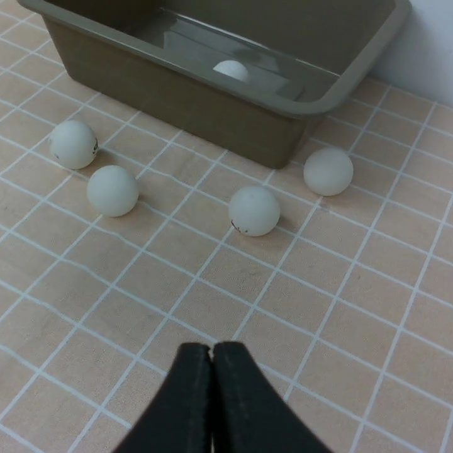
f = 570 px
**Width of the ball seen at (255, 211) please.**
1.5 inches

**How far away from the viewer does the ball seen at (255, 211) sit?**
16.7 inches

